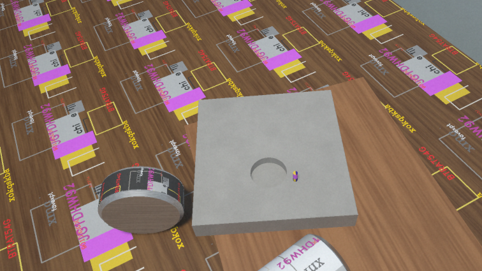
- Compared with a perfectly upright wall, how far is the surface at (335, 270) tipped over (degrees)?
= 62
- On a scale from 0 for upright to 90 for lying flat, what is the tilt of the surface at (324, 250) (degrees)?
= 85
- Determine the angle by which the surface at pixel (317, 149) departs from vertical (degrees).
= 90
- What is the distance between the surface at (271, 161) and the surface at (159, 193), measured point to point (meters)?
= 0.14
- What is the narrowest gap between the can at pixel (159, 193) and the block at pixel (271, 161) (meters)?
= 0.01
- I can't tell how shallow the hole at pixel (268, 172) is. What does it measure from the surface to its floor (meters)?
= 0.01
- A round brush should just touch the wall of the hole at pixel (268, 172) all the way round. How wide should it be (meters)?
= 0.04
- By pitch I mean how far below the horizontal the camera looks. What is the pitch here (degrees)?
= 50
